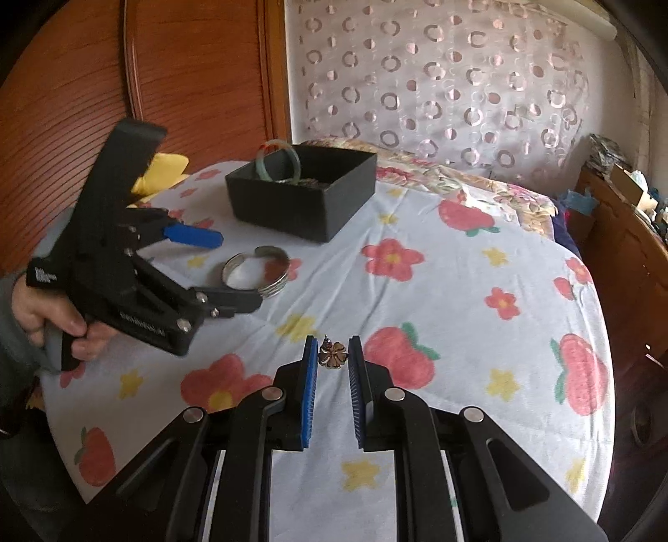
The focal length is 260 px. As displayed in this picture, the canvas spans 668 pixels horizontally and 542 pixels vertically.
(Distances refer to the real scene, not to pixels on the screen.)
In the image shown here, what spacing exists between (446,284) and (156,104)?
1.03 m

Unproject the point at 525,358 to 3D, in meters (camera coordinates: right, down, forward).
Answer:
(0.144, 0.058, 0.147)

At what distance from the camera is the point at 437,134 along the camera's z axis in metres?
1.60

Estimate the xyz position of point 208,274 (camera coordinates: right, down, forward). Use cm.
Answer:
(-11.5, -0.6, 21.9)

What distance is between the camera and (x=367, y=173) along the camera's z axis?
10.50 inches

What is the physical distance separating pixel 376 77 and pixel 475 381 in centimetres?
210.5

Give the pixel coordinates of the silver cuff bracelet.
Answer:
(256, 271)

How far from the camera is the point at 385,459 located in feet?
0.37

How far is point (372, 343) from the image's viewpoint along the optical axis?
0.548ft

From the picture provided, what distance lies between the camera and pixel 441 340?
165 mm

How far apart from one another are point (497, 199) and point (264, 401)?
3.894ft

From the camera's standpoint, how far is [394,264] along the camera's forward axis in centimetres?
22.2

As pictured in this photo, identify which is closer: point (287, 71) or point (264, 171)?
point (264, 171)

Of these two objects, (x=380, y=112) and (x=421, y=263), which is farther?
(x=380, y=112)

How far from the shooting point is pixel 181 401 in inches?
5.27

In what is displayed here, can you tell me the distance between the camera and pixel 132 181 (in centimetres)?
9.1

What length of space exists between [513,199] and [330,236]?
110.4cm
